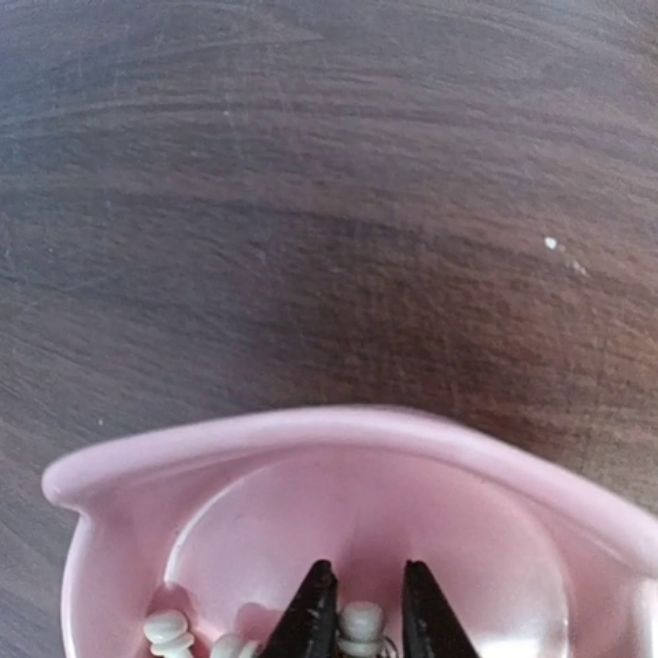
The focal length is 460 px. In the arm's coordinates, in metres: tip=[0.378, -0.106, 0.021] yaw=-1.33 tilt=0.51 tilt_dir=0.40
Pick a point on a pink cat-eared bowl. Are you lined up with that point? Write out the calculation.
Pink cat-eared bowl: pixel (209, 517)
Where the gripper would land: (373, 571)
Error right in the image ≈ -0.040 m
Error up in the image ≈ 0.011 m
Image right, in the arm's axes = (cos(yaw), sin(yaw)) = (cos(-1.33), sin(-1.33)) = (0.238, -0.971)
Image up, in the arm's axes = (-sin(yaw), cos(yaw)) = (0.971, 0.238)
Move = error right * image right + error up * image up = -0.040 * (0.238, -0.971) + 0.011 * (0.971, 0.238) = (0.001, 0.041) m
New position = tip + move = (0.378, -0.106) + (0.001, 0.041) = (0.379, -0.065) m
Distance to move = sqrt(0.001^2 + 0.041^2) = 0.041 m
Lined up (within 0.02 m)? 0.041 >= 0.02, so no
